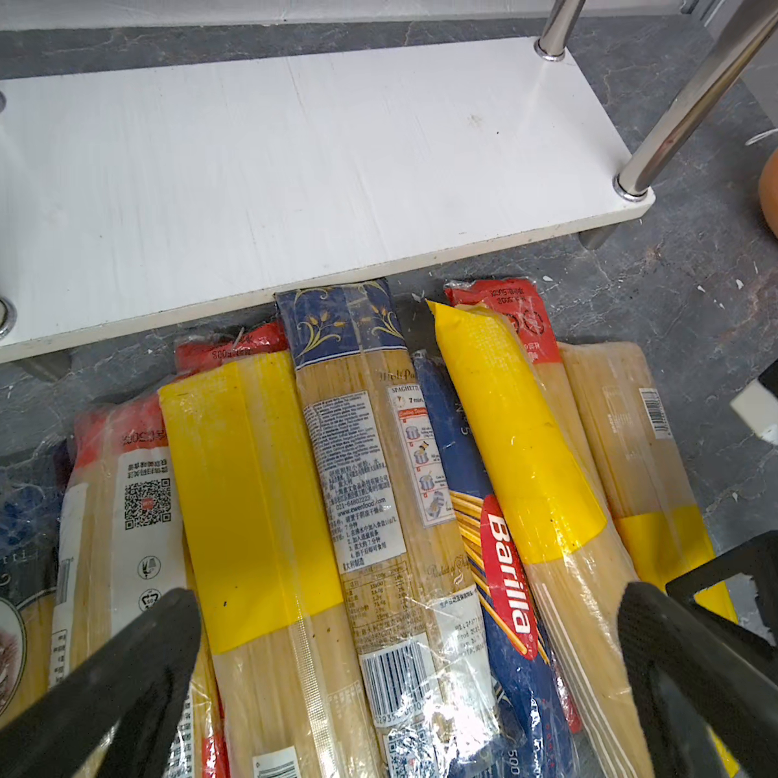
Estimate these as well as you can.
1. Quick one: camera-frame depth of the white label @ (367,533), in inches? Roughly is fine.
9 inches
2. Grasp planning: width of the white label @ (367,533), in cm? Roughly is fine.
4 centimeters
